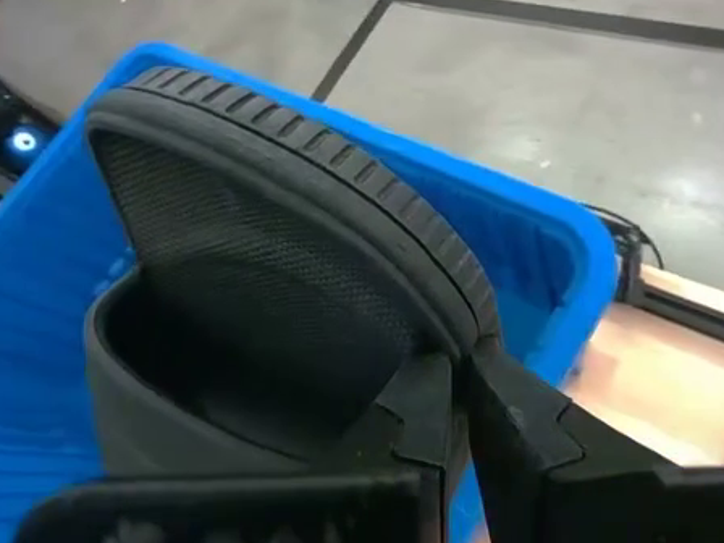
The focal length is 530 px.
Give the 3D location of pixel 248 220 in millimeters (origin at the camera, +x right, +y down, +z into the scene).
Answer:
(-23, -11, 113)

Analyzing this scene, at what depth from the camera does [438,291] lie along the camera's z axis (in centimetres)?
9.9

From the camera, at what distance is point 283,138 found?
103mm

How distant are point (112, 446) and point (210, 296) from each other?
0.150ft

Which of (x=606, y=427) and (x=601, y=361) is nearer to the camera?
(x=606, y=427)

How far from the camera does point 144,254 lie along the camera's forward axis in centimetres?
13.7

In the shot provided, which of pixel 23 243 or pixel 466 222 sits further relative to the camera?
pixel 23 243

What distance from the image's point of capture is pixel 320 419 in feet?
0.435

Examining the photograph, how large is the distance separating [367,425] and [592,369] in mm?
462

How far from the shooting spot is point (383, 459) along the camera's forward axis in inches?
2.39

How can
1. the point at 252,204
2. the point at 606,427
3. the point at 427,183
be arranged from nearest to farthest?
1. the point at 606,427
2. the point at 252,204
3. the point at 427,183

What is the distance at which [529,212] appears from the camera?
1.107 feet

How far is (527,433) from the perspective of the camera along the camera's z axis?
6.5 cm

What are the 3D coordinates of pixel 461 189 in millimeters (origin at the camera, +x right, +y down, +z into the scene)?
(71, -58, 369)

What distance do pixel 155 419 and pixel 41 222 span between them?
556 millimetres

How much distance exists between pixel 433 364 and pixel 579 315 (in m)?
0.248

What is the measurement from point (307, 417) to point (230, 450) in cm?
2.1

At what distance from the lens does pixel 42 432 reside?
607 mm

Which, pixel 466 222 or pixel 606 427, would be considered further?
pixel 466 222

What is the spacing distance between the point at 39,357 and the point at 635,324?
65.4 cm

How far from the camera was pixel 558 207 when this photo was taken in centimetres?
33.1

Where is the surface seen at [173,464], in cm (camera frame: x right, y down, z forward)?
(-4.4, 4.5, 12.9)

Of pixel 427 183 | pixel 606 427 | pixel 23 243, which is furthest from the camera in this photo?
pixel 23 243
